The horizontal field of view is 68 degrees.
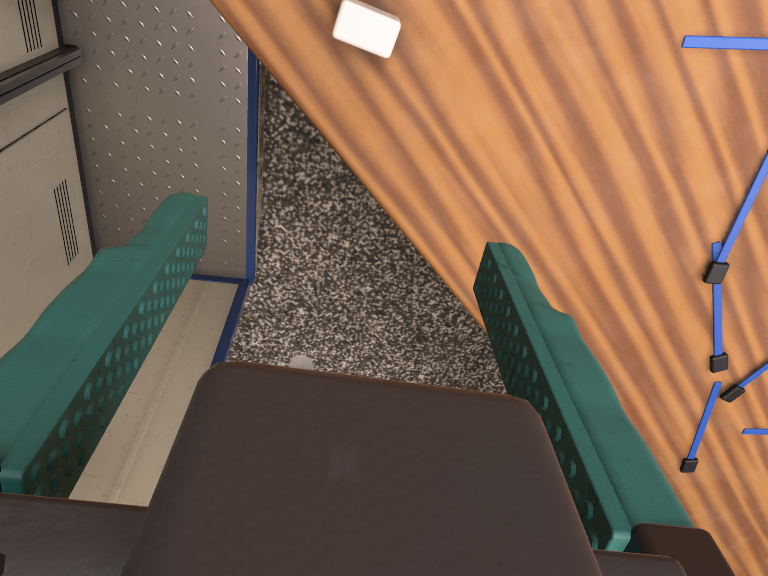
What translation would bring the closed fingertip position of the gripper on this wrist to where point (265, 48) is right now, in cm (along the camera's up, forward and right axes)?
(19.1, 31.2, -9.0)

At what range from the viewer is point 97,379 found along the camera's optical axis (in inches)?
3.71

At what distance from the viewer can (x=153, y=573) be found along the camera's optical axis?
0.106 feet

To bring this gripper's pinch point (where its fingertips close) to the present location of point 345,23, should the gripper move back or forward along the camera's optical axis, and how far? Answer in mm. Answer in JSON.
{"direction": "forward", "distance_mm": 276}

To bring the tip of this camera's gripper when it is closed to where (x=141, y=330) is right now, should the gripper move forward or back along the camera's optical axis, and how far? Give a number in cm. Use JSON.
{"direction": "back", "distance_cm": 5.4}

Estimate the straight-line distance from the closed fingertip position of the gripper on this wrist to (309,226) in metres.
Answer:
1.251

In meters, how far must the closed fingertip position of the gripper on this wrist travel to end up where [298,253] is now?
1.292

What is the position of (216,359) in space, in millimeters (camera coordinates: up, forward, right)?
(-134, 1055, -313)

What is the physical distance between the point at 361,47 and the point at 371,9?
0.094 feet

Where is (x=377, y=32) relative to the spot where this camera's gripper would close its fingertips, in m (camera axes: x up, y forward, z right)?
(0.190, 0.280, 0.006)

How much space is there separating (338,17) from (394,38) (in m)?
0.047

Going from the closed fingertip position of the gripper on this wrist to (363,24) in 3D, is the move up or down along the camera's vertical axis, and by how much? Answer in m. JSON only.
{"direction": "up", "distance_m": 0.194}

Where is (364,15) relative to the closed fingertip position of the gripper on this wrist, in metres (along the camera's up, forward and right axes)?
(0.200, 0.273, -0.004)

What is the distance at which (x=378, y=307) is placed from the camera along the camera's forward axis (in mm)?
1541

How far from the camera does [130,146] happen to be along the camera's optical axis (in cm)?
111.3

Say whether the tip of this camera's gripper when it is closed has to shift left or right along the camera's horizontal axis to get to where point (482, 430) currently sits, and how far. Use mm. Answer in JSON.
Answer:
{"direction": "right", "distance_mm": 19}

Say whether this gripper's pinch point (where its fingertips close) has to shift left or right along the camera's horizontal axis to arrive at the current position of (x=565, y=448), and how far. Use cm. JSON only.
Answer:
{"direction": "right", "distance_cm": 4.3}

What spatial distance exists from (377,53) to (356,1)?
42 millimetres

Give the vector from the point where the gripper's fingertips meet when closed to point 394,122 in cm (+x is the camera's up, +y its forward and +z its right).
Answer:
(13.9, 35.0, 2.1)

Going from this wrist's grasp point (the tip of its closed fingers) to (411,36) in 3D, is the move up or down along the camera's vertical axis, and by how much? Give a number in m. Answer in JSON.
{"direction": "up", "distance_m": 0.200}
